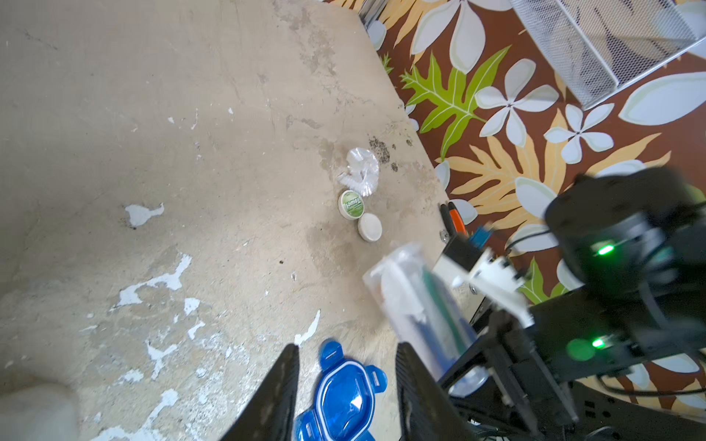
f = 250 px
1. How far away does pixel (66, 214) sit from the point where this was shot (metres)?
0.216 m
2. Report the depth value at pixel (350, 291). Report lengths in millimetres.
360 mm
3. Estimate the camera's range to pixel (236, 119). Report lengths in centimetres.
33.7 cm
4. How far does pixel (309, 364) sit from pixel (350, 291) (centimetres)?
10.3 cm
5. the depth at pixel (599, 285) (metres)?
0.171 m
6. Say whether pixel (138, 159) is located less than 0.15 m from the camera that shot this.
Nope
